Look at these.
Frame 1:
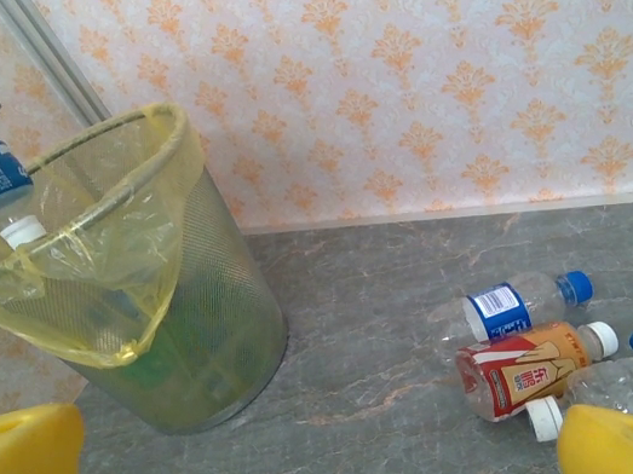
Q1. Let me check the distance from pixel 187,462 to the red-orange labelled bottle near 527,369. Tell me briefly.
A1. I get 35.6cm.

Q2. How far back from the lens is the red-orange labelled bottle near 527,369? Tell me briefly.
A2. Roughly 36.8cm from the viewpoint.

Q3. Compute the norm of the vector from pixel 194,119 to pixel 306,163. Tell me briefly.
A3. 18.9cm

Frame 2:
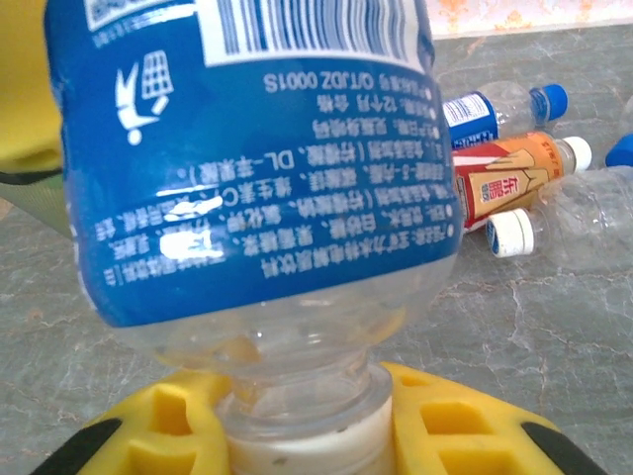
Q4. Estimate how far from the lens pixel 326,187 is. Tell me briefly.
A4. Close to 5.9cm.

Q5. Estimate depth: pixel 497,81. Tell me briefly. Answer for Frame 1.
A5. Approximately 54.4cm.

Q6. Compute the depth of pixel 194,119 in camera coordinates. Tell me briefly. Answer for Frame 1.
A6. 73.5cm, roughly.

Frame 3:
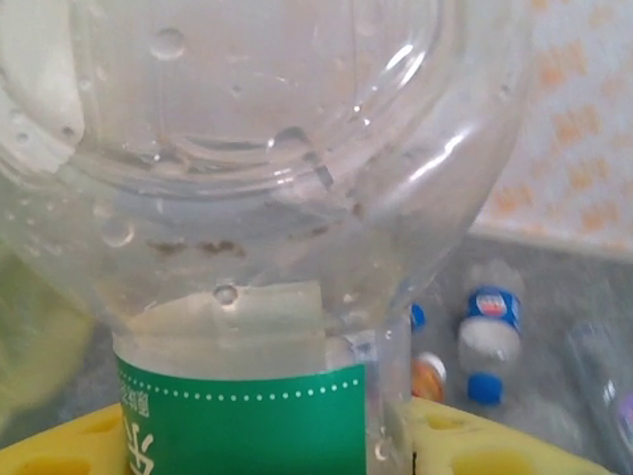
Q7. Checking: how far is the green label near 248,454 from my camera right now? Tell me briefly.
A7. Looks like 5.5cm.

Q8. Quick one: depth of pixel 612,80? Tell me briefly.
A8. 57.3cm from the camera.

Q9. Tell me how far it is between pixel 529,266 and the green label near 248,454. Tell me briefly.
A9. I'd say 69.2cm.

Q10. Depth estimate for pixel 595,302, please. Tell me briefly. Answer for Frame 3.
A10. Its depth is about 68.5cm.

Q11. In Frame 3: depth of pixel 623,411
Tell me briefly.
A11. It's roughly 52.8cm from the lens.

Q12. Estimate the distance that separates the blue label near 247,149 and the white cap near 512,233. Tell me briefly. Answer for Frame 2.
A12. 23.4cm

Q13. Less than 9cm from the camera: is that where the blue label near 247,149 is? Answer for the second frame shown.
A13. yes

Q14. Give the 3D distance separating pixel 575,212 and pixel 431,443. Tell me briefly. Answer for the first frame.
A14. About 32.9cm apart.

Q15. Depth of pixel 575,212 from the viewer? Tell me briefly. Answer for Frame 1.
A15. Roughly 55.6cm from the viewpoint.

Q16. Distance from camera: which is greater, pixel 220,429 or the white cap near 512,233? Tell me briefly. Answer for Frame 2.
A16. My answer is the white cap near 512,233.

